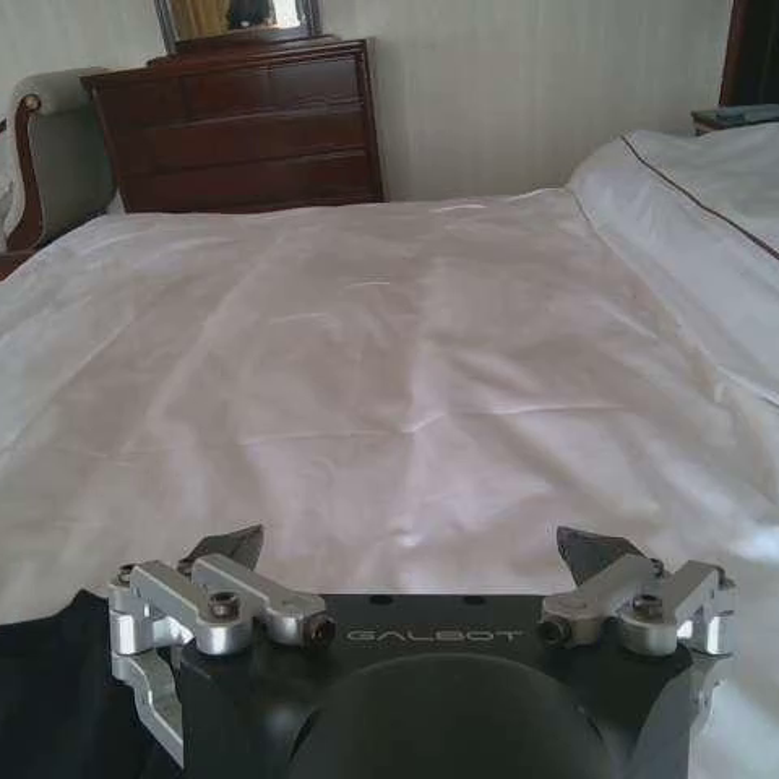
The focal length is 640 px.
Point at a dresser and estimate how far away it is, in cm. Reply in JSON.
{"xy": [236, 130], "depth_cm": 260.5}
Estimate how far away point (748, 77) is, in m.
2.67
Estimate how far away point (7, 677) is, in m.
0.37
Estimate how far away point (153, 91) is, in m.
2.54
